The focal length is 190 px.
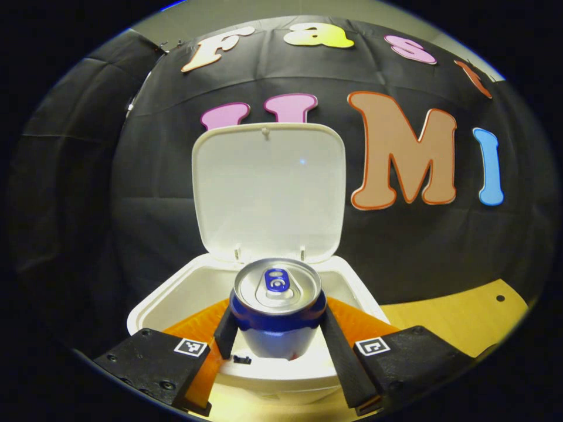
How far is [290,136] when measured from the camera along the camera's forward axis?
193 millimetres

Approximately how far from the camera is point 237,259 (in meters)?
0.231

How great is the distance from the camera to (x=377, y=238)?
396 mm

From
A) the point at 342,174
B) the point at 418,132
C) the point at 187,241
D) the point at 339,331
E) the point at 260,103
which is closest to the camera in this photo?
the point at 339,331

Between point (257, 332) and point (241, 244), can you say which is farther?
point (241, 244)

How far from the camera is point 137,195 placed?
476 millimetres

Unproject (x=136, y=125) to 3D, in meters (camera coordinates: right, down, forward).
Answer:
(-0.535, -0.363, 0.455)

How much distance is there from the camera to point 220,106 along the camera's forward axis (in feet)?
1.333

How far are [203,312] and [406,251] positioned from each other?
476 millimetres

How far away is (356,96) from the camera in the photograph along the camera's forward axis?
28.5 centimetres

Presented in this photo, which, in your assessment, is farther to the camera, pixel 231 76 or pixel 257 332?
pixel 231 76

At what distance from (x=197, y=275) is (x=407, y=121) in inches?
20.28

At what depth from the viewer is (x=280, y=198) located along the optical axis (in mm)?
215

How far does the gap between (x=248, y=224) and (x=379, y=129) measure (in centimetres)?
33.5

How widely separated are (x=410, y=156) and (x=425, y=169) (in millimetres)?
57

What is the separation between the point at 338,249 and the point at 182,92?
2.378 feet

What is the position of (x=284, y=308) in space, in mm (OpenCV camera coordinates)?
(2, 62, 91)

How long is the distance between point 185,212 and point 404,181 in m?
0.564

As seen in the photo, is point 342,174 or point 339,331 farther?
point 342,174

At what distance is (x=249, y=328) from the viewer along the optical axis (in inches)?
3.78

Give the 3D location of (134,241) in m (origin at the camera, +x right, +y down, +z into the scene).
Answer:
(-0.528, 0.123, 0.499)

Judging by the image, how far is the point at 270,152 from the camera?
19.9 cm

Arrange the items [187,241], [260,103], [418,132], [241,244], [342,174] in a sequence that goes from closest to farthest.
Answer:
[342,174] → [241,244] → [418,132] → [260,103] → [187,241]
